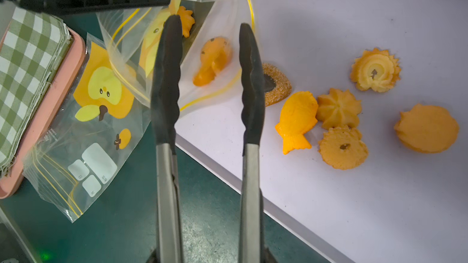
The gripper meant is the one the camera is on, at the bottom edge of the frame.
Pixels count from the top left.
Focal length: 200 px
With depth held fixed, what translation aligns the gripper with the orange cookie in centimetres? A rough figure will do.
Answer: Correction is 0 cm right and 6 cm up.
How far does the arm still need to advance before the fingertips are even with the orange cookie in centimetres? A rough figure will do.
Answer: Looks like 21 cm.
